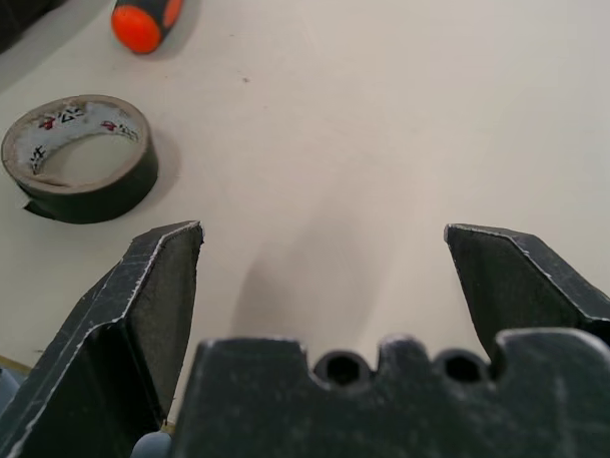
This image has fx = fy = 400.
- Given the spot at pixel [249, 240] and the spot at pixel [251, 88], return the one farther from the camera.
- The spot at pixel [251, 88]
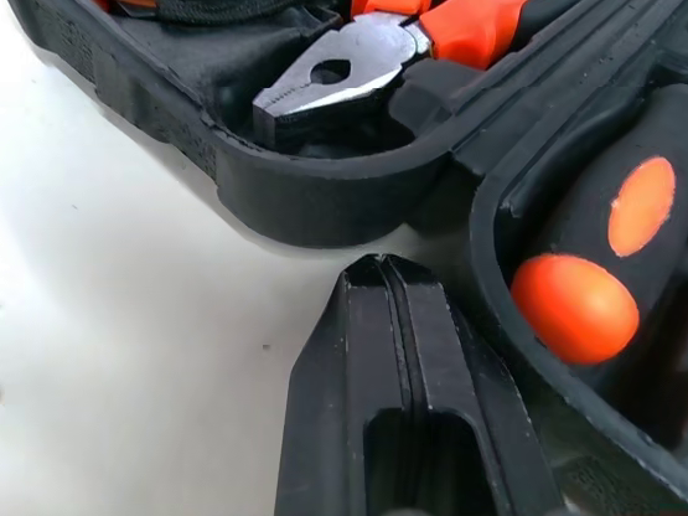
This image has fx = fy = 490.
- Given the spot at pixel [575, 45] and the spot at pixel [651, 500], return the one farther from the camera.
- The spot at pixel [575, 45]
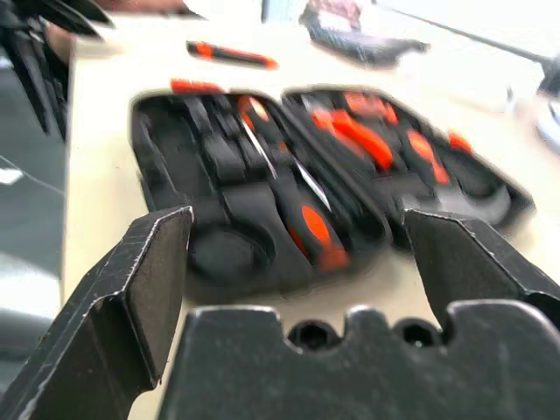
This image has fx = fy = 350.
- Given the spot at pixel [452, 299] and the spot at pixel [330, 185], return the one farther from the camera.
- The spot at pixel [330, 185]
